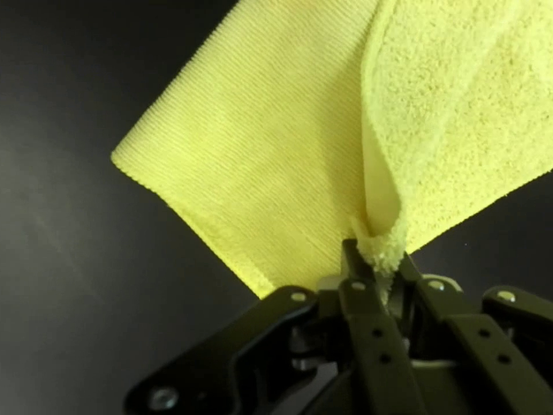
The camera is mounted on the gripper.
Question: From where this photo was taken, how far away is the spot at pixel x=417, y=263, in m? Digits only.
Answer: 0.248

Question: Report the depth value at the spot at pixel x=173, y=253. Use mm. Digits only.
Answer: 231

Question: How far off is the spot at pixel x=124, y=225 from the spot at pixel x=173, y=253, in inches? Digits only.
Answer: 1.1

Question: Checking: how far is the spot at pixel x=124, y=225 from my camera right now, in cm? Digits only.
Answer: 22.1

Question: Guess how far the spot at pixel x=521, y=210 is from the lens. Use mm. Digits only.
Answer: 237

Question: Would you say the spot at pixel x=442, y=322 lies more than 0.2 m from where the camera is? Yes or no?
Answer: no

